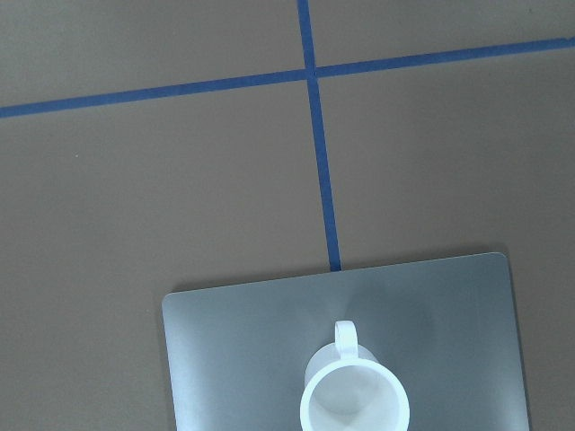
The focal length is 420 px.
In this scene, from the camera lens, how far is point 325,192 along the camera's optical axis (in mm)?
381

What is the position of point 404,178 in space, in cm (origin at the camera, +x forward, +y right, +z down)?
(37.9, 10.7, -3.6)

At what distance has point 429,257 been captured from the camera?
1.241ft

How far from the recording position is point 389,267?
0.372 meters

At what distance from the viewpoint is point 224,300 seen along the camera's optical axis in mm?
374

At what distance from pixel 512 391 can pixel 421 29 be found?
0.334 m

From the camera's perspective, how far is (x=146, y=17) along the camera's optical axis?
383 millimetres

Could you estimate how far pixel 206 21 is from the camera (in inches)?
15.05

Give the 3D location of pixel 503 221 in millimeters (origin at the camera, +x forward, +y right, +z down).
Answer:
(377, 195, 4)

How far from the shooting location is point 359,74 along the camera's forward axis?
1.247 feet

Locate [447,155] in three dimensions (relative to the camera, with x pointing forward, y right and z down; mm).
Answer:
(379, 146, -56)

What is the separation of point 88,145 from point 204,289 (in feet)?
0.560

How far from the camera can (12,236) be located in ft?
1.259

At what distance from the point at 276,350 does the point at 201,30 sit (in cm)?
29.8

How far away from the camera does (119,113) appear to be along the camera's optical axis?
15.10 inches

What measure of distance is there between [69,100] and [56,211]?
0.339 ft

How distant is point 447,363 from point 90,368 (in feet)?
1.060

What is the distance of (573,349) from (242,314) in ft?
0.985
